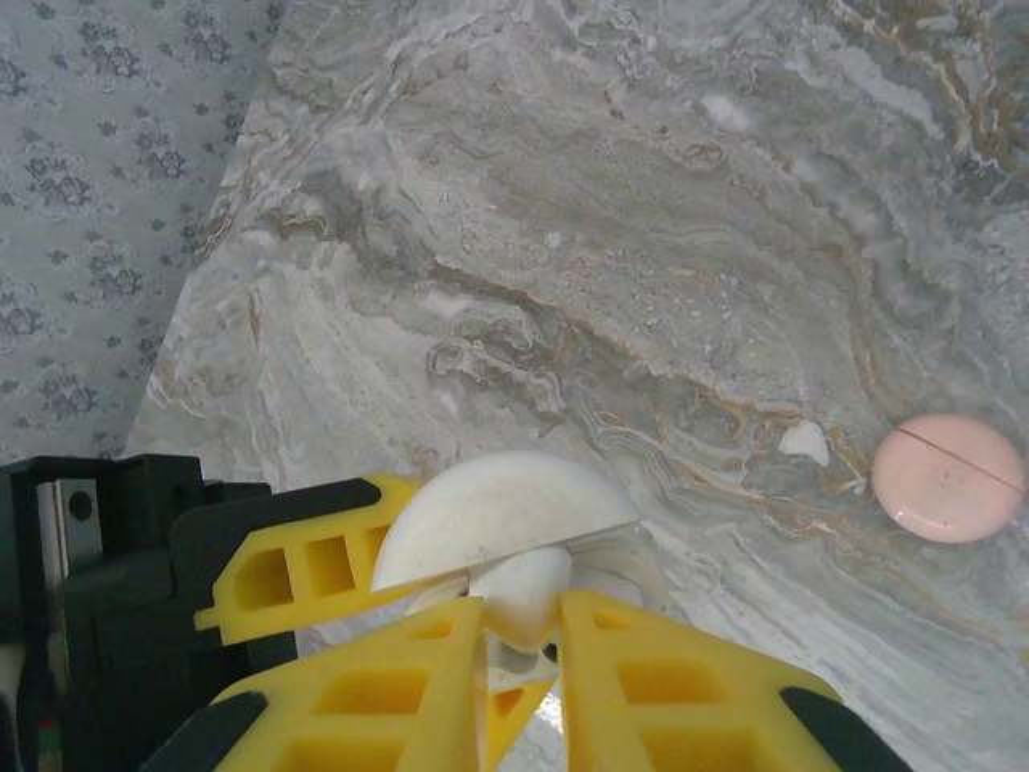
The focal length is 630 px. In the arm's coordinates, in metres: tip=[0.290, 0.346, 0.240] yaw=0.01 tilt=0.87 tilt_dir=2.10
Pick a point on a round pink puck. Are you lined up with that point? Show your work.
Round pink puck: pixel (949, 476)
Going straight down, the gripper lands at: (526, 624)
Gap right in the picture ≈ 0.070 m
Gap up in the picture ≈ 0.038 m
Picture right, in the arm's axes = (cos(yaw), sin(yaw)) = (cos(0.01), sin(0.01)) = (1.000, 0.010)
Picture up, in the arm's axes = (-sin(yaw), cos(yaw)) = (-0.010, 1.000)
Move = gap right · picture right + gap up · picture up = 0.070 · (1.000, 0.010) + 0.038 · (-0.010, 1.000) = (0.070, 0.039) m
Goal = tip + move = (0.290, 0.346) + (0.070, 0.039) = (0.360, 0.385) m
Distance to move = √(0.070² + 0.039²) = 0.080 m
Lined up (within 0.02 m)? 0.080 ≥ 0.02, so no
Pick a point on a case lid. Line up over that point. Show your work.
Case lid: pixel (499, 502)
Going straight down, the gripper lands at: (526, 624)
Gap right in the picture ≈ -0.004 m
Gap up in the picture ≈ 0.018 m
Picture right, in the arm's axes = (cos(yaw), sin(yaw)) = (cos(0.01), sin(0.01)) = (1.000, 0.010)
Picture up, in the arm's axes = (-sin(yaw), cos(yaw)) = (-0.010, 1.000)
Move = gap right · picture right + gap up · picture up = -0.004 · (1.000, 0.010) + 0.018 · (-0.010, 1.000) = (-0.004, 0.018) m
Goal = tip + move = (0.290, 0.346) + (-0.004, 0.018) = (0.286, 0.364) m
Distance to move = √((-0.004)² + 0.018²) = 0.018 m
Lined up before moving (within 0.02 m)? 0.018 < 0.02, so yes
